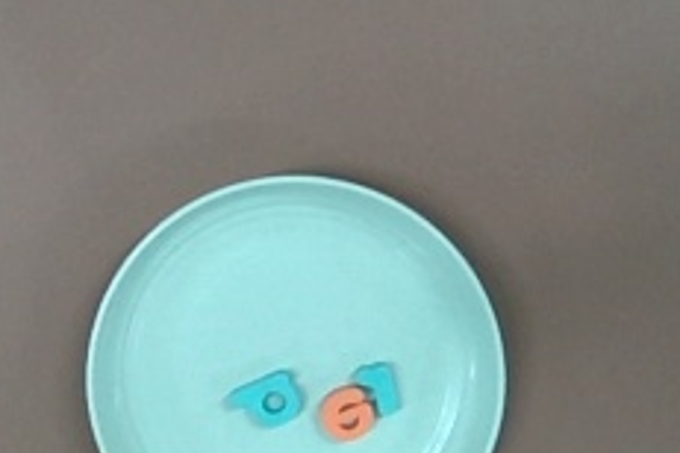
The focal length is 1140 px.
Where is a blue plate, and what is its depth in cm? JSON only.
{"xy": [289, 295], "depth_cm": 56.1}
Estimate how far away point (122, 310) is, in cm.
55.2
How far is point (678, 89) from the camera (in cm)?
54.9
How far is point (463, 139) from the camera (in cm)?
55.6
